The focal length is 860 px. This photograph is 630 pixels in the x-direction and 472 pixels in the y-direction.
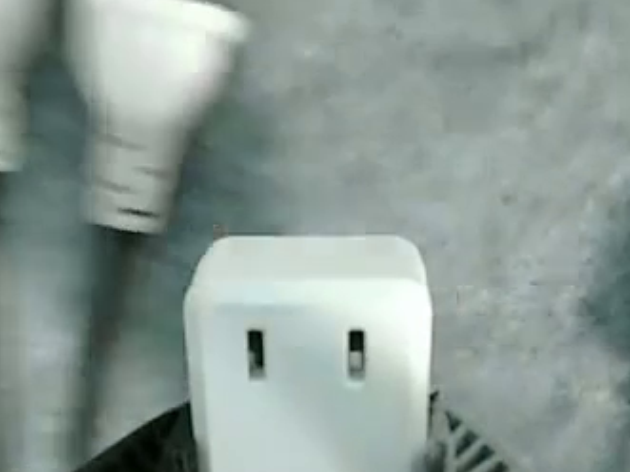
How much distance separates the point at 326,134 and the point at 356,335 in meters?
0.077

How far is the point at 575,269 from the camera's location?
187 mm

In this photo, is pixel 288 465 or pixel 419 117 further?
pixel 419 117

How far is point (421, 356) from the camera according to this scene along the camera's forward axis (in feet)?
0.379

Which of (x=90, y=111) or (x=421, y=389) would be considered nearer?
(x=421, y=389)

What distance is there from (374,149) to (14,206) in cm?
8.0

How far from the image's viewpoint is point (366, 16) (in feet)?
0.593

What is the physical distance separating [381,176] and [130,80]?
55 mm

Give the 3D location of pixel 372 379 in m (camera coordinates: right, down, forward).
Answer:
(0.008, 0.020, 0.116)

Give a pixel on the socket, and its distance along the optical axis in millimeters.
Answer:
(311, 335), 114 millimeters

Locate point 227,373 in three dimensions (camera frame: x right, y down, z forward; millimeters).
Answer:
(-12, 19, 117)

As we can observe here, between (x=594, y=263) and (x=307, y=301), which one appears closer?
(x=307, y=301)

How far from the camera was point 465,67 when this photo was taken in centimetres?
18.1

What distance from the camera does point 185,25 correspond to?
0.570 ft

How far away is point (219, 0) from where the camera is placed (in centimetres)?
18.1

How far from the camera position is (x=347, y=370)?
11.6 centimetres

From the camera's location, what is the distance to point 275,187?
0.615 feet
